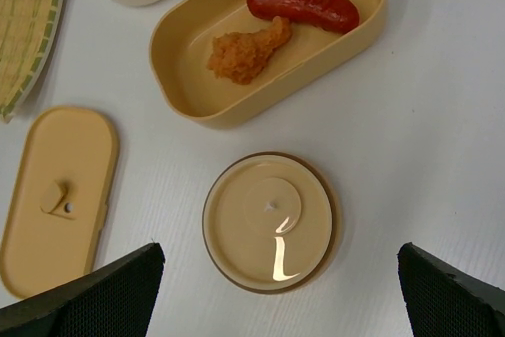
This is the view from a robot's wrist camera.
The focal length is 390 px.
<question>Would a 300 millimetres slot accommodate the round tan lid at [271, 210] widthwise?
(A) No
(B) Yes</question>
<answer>B</answer>
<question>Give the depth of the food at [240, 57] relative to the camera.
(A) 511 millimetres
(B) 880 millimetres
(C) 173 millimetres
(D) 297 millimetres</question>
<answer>D</answer>
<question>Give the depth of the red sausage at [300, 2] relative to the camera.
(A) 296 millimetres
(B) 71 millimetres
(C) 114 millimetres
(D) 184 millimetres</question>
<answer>A</answer>
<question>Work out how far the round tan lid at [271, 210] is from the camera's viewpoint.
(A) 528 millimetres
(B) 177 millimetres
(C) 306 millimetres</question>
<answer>C</answer>
